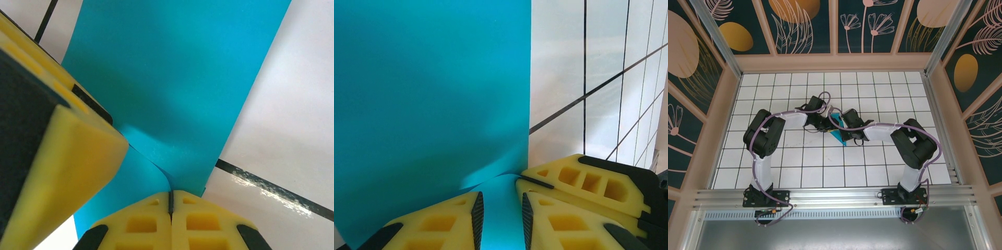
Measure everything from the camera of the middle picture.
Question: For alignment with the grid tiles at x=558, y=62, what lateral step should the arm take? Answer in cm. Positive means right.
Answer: 3.8

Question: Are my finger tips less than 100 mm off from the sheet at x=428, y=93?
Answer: yes

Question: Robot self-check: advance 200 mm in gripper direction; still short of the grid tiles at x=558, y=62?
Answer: no

